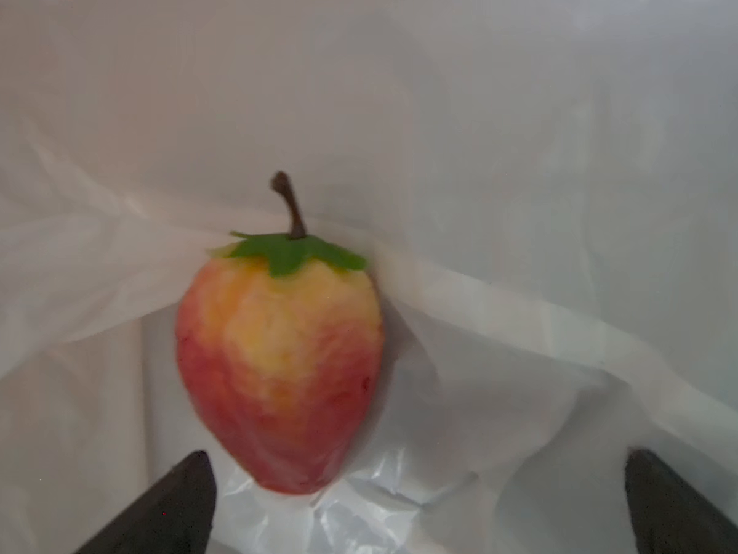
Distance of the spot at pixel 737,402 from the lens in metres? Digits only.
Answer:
0.106
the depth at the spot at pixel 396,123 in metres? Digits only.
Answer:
0.153
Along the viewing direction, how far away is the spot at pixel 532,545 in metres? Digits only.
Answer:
0.126
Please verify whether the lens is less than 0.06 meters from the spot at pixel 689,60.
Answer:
No.
